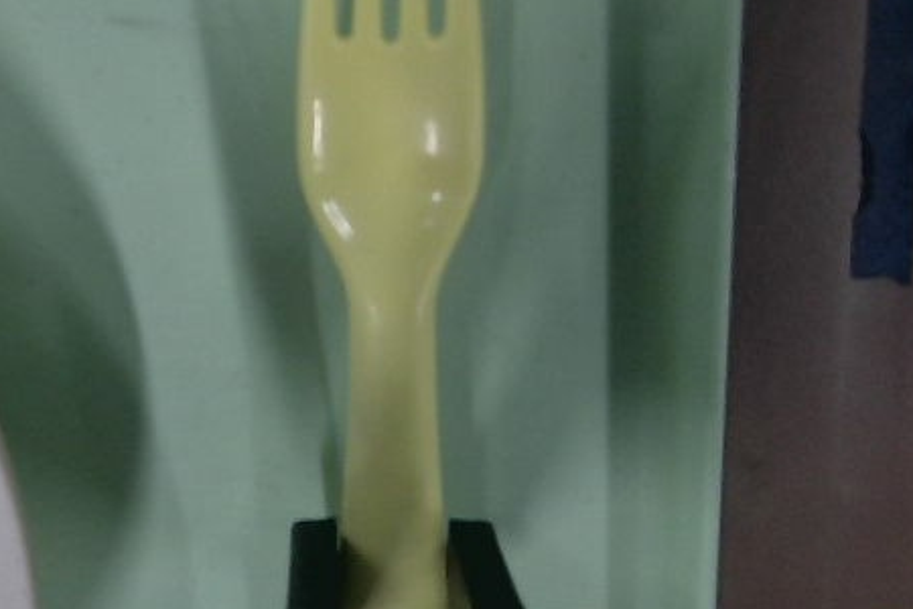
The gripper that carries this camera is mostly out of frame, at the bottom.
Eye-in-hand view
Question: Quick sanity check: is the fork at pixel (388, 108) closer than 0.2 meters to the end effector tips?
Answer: yes

